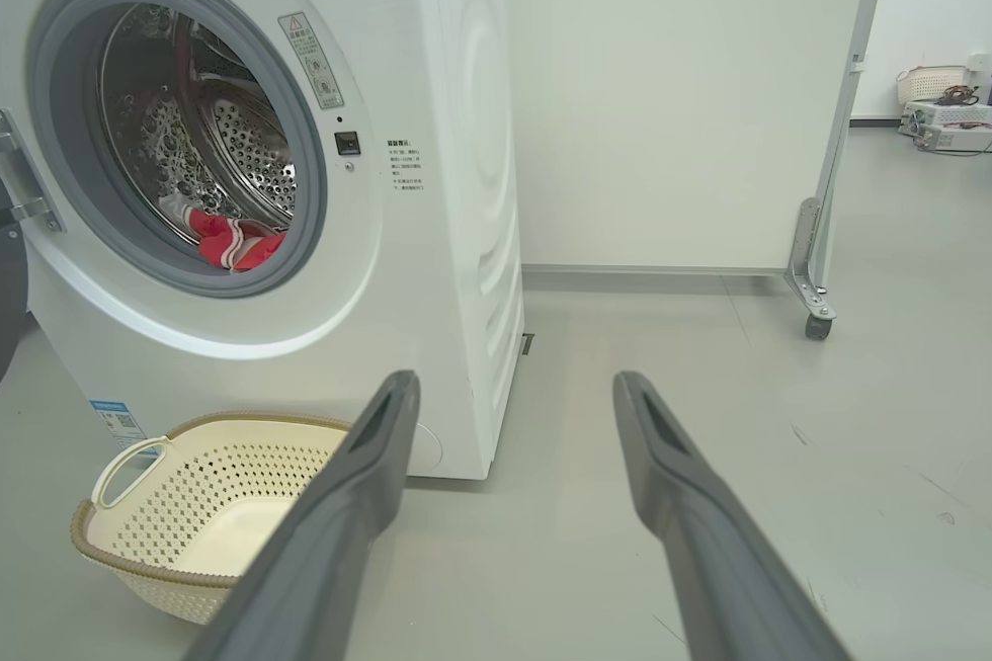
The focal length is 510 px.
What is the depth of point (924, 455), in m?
0.733
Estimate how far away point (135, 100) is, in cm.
60.2
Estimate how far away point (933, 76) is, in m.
2.367
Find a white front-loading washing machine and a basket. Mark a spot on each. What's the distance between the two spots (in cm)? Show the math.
White front-loading washing machine: pixel (341, 175), depth ~ 49.0 cm
Basket: pixel (179, 531), depth ~ 62.1 cm
Offset in the image plane ~ 45.9 cm
Depth offset = 62.1 - 49.0 = 13.1 cm
Distance = sqrt(offset in the image plane**2 + depth offset**2) = sqrt(45.9**2 + 13.1**2) = 47.7 cm
